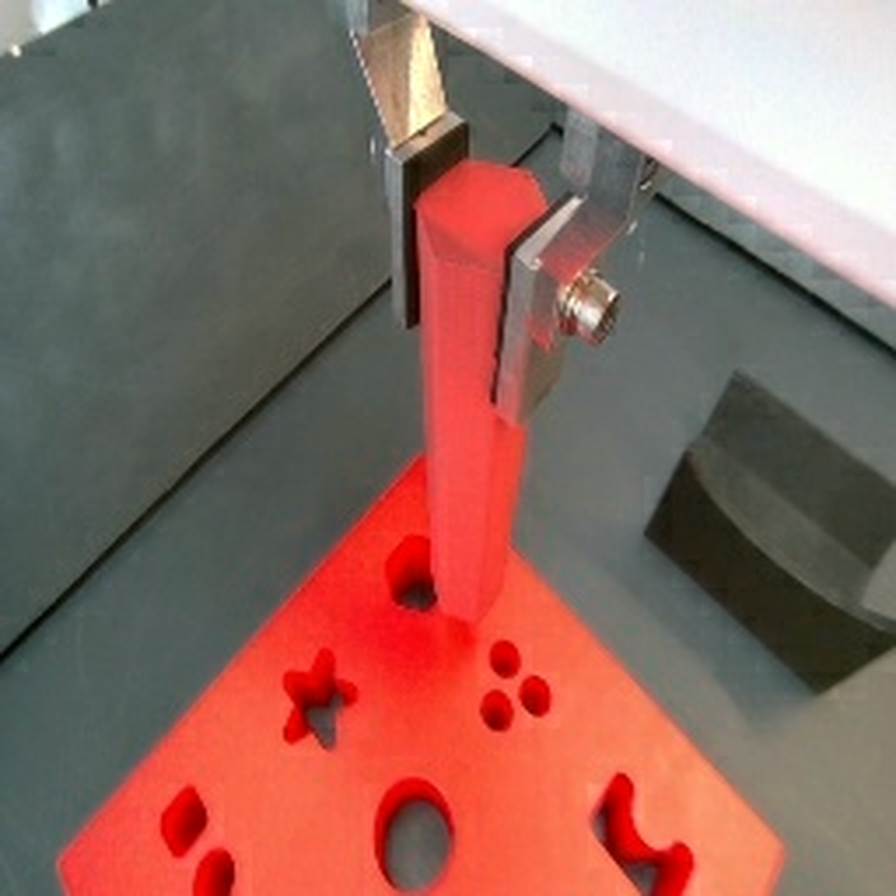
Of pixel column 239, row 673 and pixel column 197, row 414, pixel column 197, row 414 is lower.
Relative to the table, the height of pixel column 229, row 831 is 5 cm.
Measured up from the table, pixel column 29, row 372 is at 8 cm.
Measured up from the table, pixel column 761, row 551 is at 6 cm.
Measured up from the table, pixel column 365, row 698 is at 5 cm.
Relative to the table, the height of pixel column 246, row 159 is 9 cm.
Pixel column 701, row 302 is 0 cm above the table.
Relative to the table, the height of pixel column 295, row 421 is 0 cm.
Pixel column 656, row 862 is 3 cm above the table.
